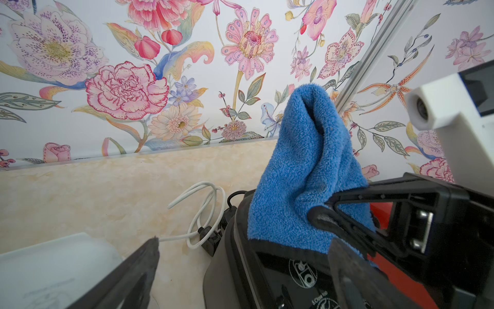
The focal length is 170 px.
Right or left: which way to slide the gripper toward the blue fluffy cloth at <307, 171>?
right
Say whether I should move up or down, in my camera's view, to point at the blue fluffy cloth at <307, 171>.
up
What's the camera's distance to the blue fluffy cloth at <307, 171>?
13.5 cm
